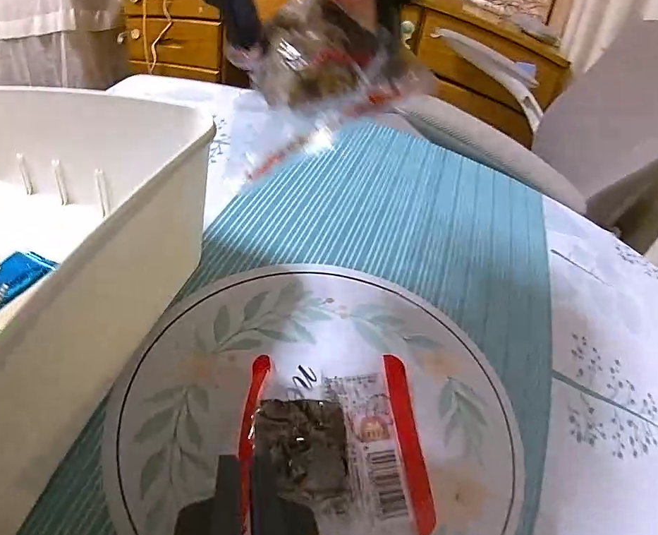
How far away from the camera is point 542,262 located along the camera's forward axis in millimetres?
315

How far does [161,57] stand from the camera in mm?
1120

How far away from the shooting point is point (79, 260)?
0.117 meters

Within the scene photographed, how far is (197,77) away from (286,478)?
122.9 centimetres

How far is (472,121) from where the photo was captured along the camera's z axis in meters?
0.423

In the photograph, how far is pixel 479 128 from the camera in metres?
0.419

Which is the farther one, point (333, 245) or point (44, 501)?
point (333, 245)

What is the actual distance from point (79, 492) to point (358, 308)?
0.170 meters

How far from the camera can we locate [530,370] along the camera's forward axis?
238mm

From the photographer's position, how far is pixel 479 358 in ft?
0.768

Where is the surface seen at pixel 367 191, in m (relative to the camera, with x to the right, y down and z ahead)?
(0.029, -0.057, 0.321)

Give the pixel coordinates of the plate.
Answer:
(171, 405)

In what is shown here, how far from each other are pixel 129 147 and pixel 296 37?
0.131 metres

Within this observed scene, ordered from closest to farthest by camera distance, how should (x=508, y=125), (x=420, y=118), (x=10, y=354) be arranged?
(x=10, y=354) → (x=420, y=118) → (x=508, y=125)

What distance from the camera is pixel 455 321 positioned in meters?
0.249

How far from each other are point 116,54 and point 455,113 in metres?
1.222

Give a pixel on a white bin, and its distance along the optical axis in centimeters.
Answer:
(72, 292), 11.9 centimeters

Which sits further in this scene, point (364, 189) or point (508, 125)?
point (508, 125)

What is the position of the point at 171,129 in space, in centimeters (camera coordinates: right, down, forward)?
(-7.4, -7.2, 19.8)
